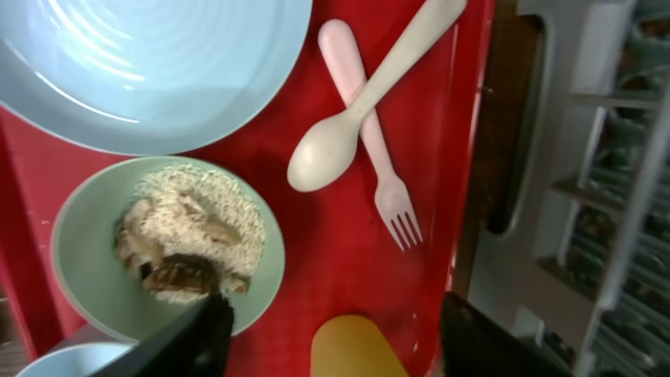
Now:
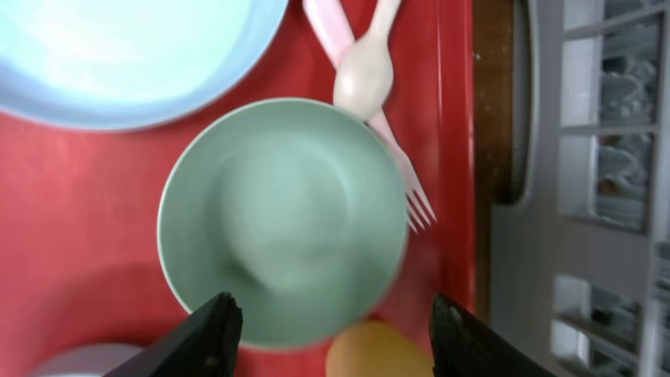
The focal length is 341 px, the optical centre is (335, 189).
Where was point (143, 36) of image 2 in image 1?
[173, 68]
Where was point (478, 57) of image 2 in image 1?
[490, 92]
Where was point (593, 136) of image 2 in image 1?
[574, 200]
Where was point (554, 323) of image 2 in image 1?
hidden
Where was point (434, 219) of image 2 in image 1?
[421, 239]
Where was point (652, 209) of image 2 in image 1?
[603, 282]
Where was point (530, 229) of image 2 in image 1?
[508, 261]
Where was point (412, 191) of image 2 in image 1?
[404, 213]
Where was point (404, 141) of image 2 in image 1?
[403, 168]
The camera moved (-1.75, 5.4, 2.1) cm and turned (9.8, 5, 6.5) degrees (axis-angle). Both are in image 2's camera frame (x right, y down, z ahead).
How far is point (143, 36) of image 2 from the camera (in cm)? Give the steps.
In image 1: (173, 68)
Lens distortion: small
Without the rotation = (173, 68) rotated by (-9.8, -5, -6.5) degrees = (133, 147)
Disparity in y = 147 - 36 = 111 px
Pixels from centre = 147 - 189 = -42 px
Depth = (focal length · move down - pixels from centre · move ahead) / disparity = (341 · 5.4 - (-42) · 2.1) / 111 = (1841.4 - (-88.2)) / 111 = 1929.6 / 111 = 17.4 cm
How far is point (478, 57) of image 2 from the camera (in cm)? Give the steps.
In image 1: (490, 92)
Lens distortion: small
Without the rotation = (490, 92) rotated by (-9.8, -5, -6.5) degrees = (443, 141)
Disparity in y = 141 - 57 = 84 px
Pixels from centre = 141 - 189 = -48 px
Depth = (focal length · move down - pixels from centre · move ahead) / disparity = (341 · 5.4 - (-48) · 2.1) / 84 = (1841.4 - (-100.8)) / 84 = 1942.2 / 84 = 23.1 cm
